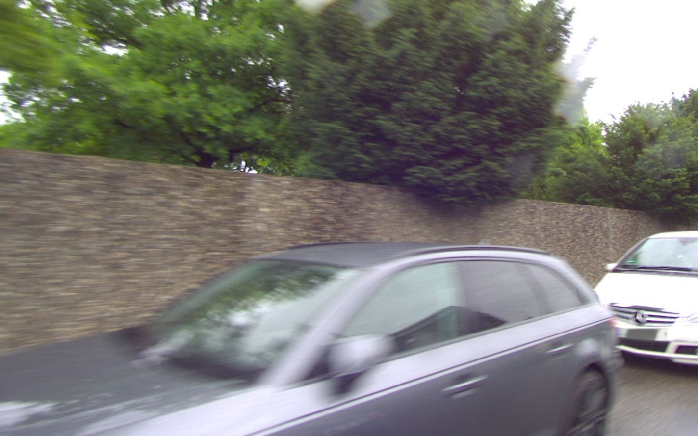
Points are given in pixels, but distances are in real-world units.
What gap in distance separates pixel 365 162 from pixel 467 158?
61.2 inches

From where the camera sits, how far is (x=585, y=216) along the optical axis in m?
11.4

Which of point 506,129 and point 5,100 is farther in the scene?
point 5,100

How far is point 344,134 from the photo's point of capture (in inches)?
293

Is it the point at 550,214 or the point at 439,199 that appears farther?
the point at 550,214

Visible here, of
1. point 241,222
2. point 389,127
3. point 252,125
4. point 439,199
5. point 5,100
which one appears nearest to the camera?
point 241,222

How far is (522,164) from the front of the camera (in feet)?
25.1

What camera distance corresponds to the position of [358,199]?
7326 millimetres

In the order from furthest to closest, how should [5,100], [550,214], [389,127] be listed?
[5,100]
[550,214]
[389,127]

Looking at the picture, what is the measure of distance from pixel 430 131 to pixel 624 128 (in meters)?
9.74

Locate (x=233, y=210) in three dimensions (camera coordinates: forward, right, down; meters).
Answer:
(6.13, -1.41, -0.08)

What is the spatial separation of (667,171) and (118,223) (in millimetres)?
13772

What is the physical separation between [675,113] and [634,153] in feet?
9.38

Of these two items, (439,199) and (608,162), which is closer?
(439,199)

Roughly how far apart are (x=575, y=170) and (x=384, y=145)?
10.2m

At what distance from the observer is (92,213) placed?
5204mm

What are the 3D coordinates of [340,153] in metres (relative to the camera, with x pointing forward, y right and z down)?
(7.56, -0.12, -0.94)

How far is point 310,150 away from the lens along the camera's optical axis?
802 cm

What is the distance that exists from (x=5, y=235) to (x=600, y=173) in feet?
45.6

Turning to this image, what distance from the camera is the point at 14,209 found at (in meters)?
4.83

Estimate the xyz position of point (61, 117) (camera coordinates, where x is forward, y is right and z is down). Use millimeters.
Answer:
(11950, -6660, -2223)

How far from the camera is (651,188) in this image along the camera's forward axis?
13.1 m

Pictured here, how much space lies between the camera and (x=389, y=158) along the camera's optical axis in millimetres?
7570
